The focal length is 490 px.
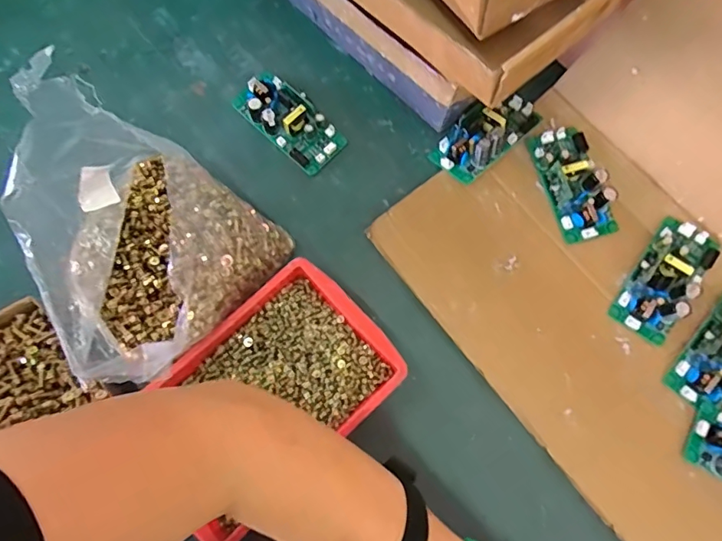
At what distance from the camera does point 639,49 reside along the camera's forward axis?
1.524ft

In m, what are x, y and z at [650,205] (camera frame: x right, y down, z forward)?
(0.286, -0.064, 0.489)

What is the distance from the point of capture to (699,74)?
0.447m

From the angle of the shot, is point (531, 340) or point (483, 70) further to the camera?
point (531, 340)

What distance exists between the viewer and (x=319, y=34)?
0.528 meters

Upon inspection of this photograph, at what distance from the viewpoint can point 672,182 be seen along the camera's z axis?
0.483 metres

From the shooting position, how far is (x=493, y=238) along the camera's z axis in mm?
480

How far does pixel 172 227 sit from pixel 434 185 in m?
0.249

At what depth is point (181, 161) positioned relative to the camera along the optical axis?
0.400m

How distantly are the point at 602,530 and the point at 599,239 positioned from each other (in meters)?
0.260

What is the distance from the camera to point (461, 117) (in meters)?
0.492

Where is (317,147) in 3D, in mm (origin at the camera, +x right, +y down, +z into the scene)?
(-44, -126, 500)

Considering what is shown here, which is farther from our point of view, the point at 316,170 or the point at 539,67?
the point at 316,170

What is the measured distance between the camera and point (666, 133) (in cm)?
47.4

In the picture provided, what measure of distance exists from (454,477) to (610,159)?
34.5 cm

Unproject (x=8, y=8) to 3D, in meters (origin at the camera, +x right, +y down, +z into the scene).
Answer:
(-0.386, -0.287, 0.530)

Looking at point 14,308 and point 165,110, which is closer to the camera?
point 14,308

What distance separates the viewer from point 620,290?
0.470 m

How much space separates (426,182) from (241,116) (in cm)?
20.4

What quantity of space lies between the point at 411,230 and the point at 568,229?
0.154 m

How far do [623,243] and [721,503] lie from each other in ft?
0.776

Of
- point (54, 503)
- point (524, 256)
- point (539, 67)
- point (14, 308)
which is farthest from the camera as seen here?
point (524, 256)

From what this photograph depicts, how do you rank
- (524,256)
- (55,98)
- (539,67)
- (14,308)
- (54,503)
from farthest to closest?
1. (524,256)
2. (14,308)
3. (539,67)
4. (55,98)
5. (54,503)
